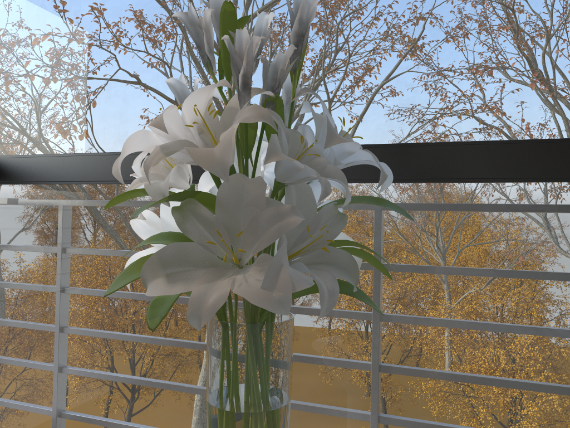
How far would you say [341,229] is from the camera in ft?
2.44

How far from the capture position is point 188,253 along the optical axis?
65 cm

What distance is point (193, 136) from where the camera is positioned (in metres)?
0.72

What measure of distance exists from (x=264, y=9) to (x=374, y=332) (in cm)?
987

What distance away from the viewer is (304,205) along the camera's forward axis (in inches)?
29.3

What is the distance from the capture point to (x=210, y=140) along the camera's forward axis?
730 millimetres

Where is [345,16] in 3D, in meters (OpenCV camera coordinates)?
(1.79, -5.62, 14.46)

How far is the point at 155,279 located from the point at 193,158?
163 millimetres

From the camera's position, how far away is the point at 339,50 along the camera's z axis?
14.1 metres

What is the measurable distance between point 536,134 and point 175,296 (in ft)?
8.41

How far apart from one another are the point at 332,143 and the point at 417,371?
421cm

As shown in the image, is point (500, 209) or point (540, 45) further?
point (540, 45)

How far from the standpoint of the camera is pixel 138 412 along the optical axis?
34018 millimetres

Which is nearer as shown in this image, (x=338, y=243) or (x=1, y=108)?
(x=338, y=243)

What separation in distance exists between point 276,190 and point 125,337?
211 inches

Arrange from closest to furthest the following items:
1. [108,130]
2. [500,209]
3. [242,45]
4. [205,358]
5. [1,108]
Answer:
[242,45]
[108,130]
[500,209]
[1,108]
[205,358]

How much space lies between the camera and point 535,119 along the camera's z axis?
266 cm

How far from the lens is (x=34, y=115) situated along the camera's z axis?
3987mm

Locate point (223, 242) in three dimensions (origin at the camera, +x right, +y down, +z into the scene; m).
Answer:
(-0.08, 0.04, 0.61)

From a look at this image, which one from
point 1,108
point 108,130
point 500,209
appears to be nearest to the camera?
point 108,130

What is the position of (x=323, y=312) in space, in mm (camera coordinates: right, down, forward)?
(51, 137, 652)

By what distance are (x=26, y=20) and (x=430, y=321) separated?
422 centimetres

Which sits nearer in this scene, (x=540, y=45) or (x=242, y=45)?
(x=242, y=45)
